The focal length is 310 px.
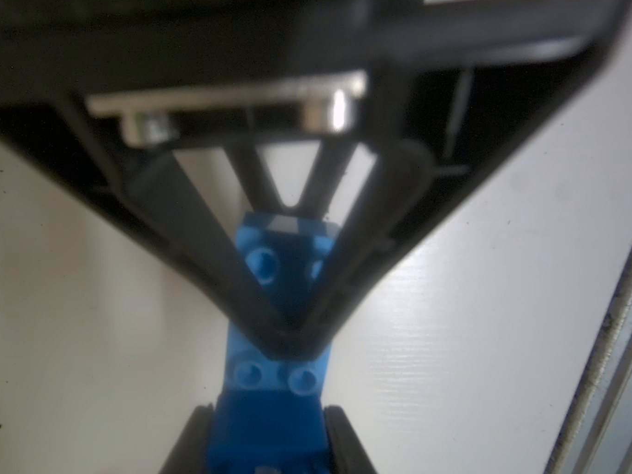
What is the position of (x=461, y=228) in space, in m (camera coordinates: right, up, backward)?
(0.072, 0.003, -0.171)

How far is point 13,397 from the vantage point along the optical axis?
0.155 m

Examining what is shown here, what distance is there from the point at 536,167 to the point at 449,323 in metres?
0.085

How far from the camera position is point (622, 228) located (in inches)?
7.35

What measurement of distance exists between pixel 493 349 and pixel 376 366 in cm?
6.9

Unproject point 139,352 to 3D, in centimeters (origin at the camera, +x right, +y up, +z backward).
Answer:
(-10.0, -6.2, -16.0)

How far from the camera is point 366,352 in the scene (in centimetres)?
18.3

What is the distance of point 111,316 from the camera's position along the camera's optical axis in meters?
0.151

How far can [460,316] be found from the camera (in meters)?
0.187

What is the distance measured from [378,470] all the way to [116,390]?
0.178m

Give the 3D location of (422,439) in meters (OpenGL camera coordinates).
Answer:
(0.067, -0.124, -0.210)

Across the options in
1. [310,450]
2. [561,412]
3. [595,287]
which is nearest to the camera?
[310,450]

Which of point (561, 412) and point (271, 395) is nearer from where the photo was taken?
point (271, 395)

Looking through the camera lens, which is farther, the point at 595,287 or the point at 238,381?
the point at 595,287

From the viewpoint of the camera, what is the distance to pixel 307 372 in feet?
0.300

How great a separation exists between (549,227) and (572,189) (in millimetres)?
19

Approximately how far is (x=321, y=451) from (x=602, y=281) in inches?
7.74

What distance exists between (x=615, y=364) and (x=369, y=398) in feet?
0.484

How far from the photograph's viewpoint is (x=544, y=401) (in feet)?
0.709

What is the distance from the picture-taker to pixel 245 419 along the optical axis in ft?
0.260

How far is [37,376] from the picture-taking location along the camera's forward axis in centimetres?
15.3

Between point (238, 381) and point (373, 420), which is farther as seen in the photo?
point (373, 420)

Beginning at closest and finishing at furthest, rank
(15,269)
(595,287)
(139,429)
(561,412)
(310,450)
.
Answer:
(310,450)
(15,269)
(139,429)
(595,287)
(561,412)
